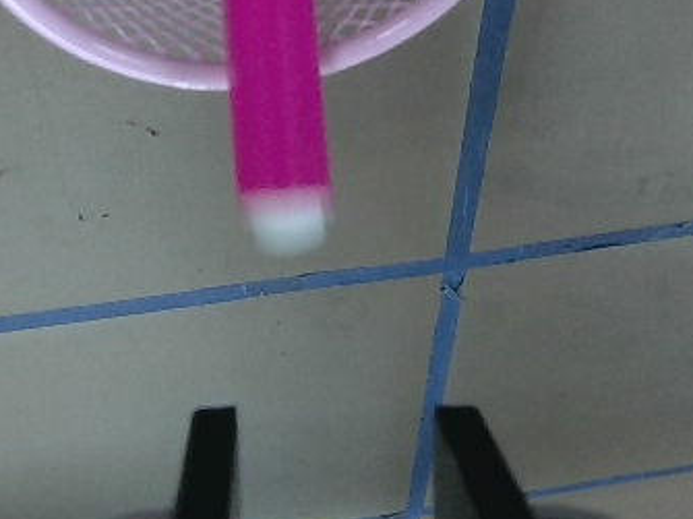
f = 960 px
Lateral shift needed to align the end effector with the pink pen @ 282,160?
=> left: 0.9 centimeters
Gripper vs the pink pen @ 282,160 in the camera picture: move up or move down to point straight at it?
=> up
distance camera the pink pen @ 282,160
=> ~15.0 centimeters
